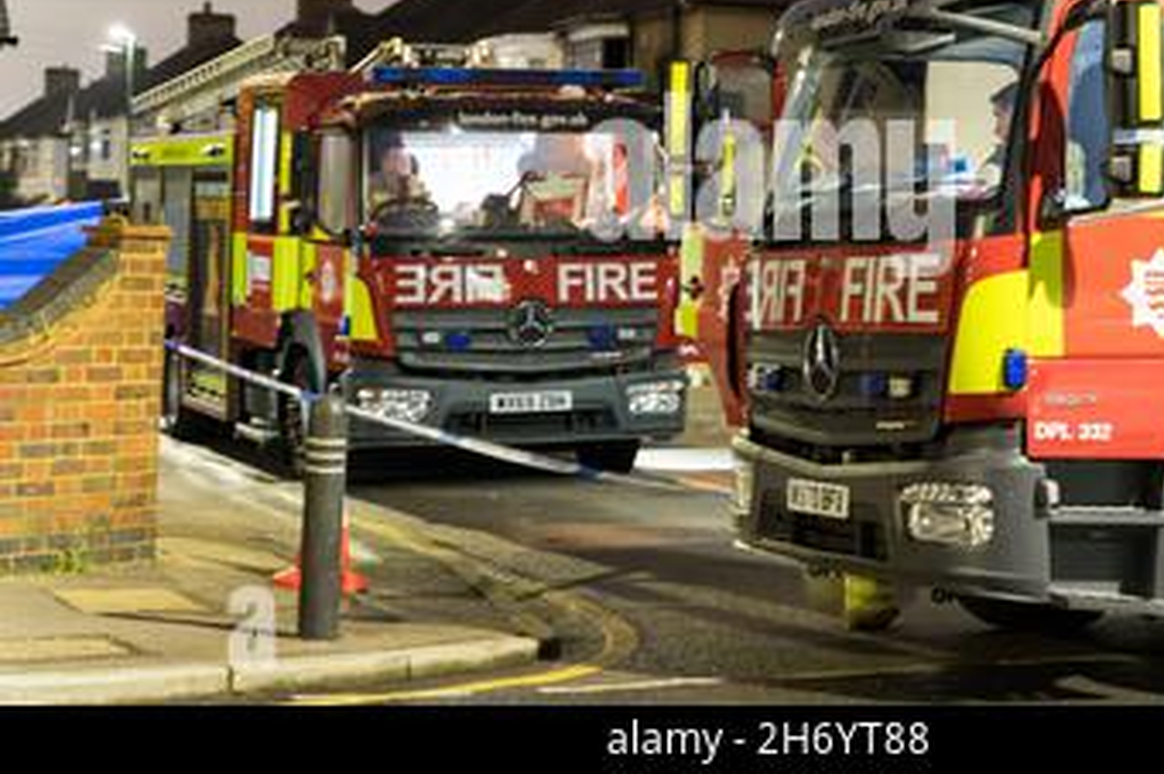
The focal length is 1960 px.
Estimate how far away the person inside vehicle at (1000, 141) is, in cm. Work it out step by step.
Edge pixels: (1007, 82), (990, 188)
Actual size ≈ 38.5 cm
Size in pixels = √((1007 - 990)² + (188 - 82)²) = 107 px
Distance from the camera = focal length · actual size / size in pixels = 1960 · 38.5 / 107 = 705.2 cm
